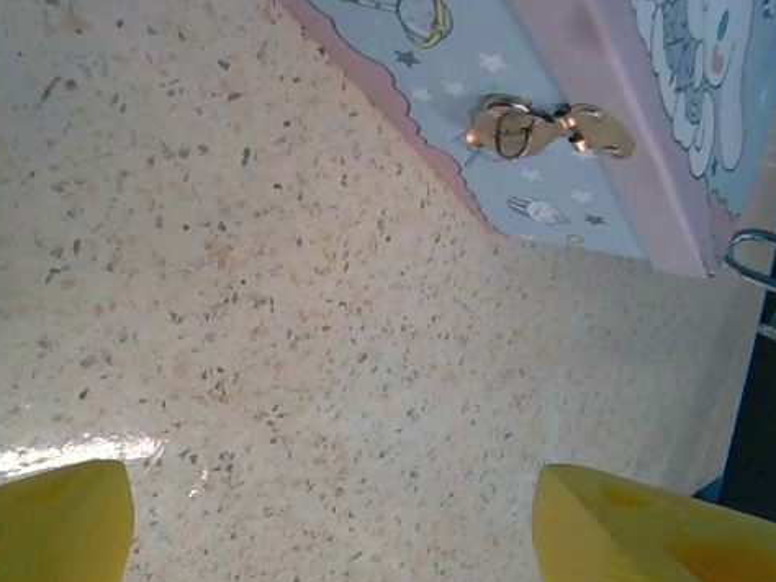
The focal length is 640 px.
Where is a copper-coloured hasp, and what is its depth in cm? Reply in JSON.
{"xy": [545, 130], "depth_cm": 15.1}
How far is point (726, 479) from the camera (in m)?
0.67
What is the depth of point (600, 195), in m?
0.17
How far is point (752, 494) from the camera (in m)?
0.66
